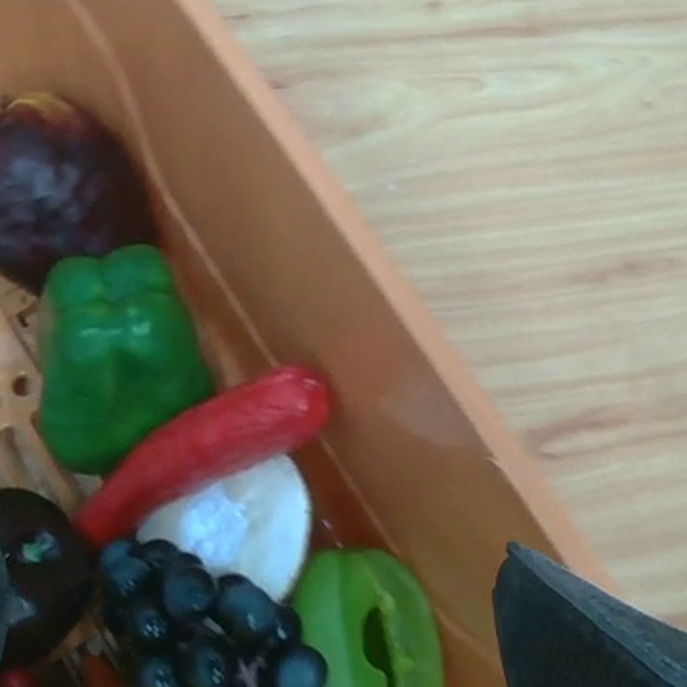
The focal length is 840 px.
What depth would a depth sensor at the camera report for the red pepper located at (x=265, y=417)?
Approx. 27.7 cm
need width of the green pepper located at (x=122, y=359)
Approx. 5.5 cm
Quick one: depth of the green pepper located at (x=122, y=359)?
Approx. 28.3 cm
